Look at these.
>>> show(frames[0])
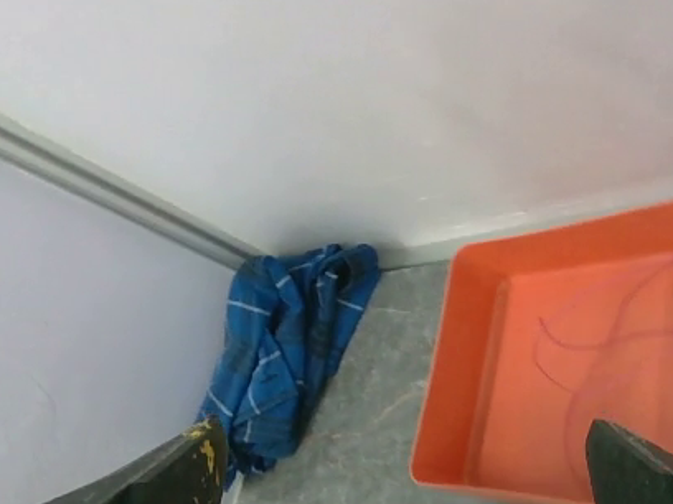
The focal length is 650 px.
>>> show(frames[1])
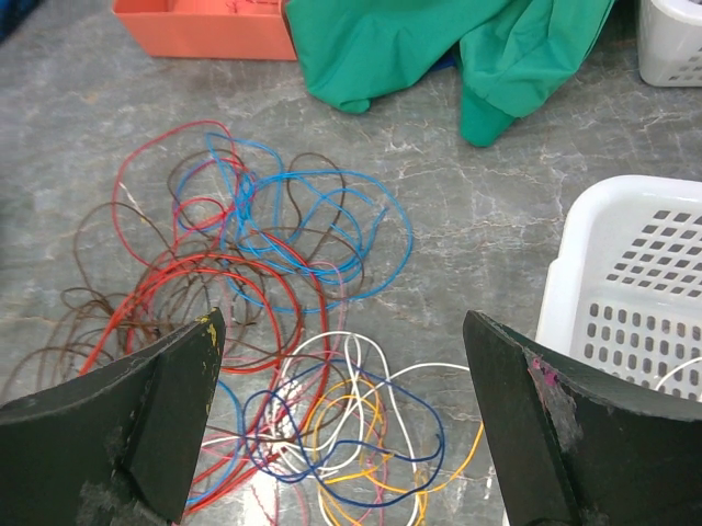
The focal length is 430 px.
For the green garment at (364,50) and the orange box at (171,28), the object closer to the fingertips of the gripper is the green garment.
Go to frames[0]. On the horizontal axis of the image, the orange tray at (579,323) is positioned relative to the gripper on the right.
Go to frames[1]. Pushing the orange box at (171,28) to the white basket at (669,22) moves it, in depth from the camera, closer
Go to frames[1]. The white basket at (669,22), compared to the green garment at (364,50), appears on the right side in the image.
